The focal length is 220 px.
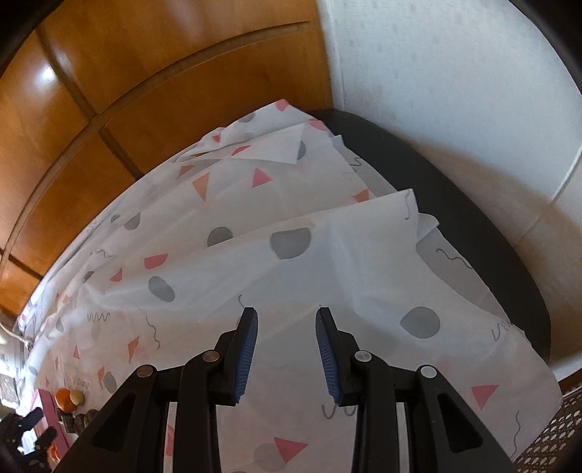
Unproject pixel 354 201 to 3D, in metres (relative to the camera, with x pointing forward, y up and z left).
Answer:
(0.232, 0.058, -0.074)

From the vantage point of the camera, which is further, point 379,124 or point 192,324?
point 379,124

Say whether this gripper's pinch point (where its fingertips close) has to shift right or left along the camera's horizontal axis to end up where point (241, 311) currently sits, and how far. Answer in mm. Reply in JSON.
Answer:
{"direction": "left", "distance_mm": 41}

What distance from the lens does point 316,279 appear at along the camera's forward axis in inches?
6.58

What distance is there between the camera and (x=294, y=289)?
0.571 ft

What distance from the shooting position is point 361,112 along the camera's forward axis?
339 mm

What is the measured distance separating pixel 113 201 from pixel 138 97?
18.8 cm

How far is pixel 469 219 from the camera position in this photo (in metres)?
0.194

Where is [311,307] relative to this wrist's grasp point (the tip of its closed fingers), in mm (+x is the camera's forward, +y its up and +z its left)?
(49, -7, -19)

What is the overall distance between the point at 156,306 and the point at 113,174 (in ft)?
0.839

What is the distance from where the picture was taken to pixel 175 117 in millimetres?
268

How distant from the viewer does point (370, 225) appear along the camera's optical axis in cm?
15.5

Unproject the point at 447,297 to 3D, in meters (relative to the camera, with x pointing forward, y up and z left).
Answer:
(0.160, -0.038, -0.144)

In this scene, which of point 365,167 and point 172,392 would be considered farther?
point 365,167

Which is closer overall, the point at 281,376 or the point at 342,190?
the point at 281,376

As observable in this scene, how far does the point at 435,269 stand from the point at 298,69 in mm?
378

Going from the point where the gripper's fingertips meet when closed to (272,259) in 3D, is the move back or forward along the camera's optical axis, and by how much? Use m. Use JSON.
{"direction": "forward", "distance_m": 0.035}

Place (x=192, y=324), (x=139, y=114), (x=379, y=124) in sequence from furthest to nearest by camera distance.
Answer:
(x=379, y=124), (x=139, y=114), (x=192, y=324)

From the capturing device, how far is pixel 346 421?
13.4cm

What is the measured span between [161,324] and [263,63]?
1.302ft

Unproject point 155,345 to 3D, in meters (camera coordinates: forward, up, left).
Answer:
(0.194, -0.097, 0.140)

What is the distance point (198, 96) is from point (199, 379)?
0.362 m

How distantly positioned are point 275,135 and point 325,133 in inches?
2.58

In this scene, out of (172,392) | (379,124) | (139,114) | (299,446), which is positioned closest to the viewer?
(172,392)

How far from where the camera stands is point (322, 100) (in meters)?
0.368

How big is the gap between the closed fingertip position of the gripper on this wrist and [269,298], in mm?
53

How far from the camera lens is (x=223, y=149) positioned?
0.885 feet
